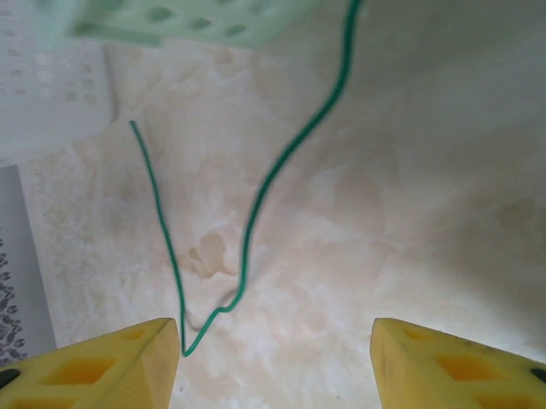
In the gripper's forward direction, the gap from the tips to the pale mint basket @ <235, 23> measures 6 cm.
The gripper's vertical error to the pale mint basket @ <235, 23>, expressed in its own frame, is 8 cm up.
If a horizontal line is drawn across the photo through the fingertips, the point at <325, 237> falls above it.
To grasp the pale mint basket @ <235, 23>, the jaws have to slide left.
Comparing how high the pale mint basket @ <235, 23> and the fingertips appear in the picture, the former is higher.
